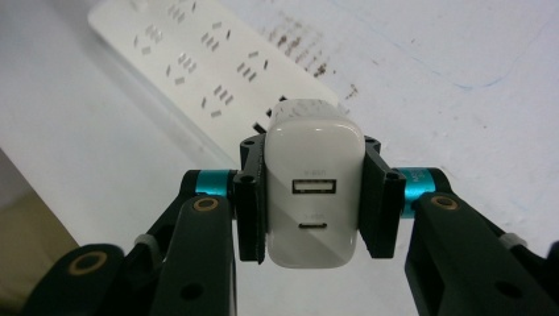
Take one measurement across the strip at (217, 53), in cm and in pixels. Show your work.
Real size: about 8.4 cm
Opposite edges: (172, 102), (244, 25)
Size in the image = sqrt((244 - 172)^2 + (102 - 25)^2) = 105 px
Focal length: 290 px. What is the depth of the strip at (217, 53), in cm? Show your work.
Distance = focal length * real size / size in the image = 290 * 8.4 / 105 = 23.2 cm
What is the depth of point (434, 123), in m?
0.228
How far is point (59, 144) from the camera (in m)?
0.248
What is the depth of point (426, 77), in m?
0.238
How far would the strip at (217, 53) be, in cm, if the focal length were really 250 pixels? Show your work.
Distance = focal length * real size / size in the image = 250 * 8.4 / 105 = 20.0 cm
